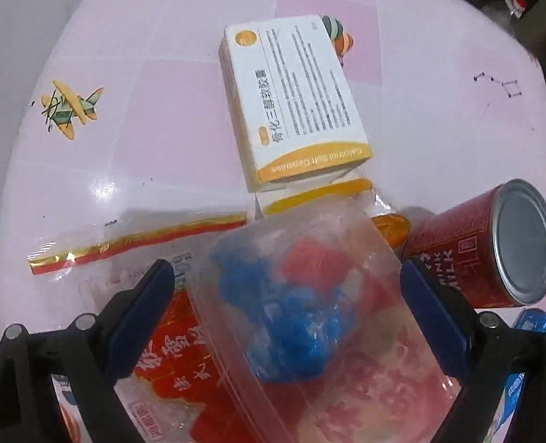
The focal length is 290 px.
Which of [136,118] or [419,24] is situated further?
[419,24]

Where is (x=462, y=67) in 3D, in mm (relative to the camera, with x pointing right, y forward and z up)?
(186, 212, 146)

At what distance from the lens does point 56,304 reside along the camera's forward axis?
17.2cm

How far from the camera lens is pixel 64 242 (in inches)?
6.96

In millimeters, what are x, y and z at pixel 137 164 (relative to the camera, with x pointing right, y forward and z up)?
(-96, 186, 37)

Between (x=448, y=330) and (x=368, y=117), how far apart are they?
6.72 inches

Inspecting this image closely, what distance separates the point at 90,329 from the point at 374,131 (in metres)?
0.21

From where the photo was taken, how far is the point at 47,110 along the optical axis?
0.600 ft

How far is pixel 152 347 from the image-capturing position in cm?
16.6

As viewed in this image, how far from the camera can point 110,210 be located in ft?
0.60

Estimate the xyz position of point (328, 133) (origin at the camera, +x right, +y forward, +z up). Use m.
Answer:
(0.033, 0.164, 0.052)

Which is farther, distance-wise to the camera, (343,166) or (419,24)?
(419,24)

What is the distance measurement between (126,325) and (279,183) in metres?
0.12

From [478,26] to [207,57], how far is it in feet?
1.03

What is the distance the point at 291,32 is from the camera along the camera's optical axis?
16.7 cm

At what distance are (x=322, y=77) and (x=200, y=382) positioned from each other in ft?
0.70

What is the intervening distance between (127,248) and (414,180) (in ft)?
0.69

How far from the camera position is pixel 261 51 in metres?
0.17

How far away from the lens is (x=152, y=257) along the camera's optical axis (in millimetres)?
181

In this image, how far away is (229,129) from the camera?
192 millimetres

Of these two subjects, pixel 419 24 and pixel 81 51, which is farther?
pixel 419 24
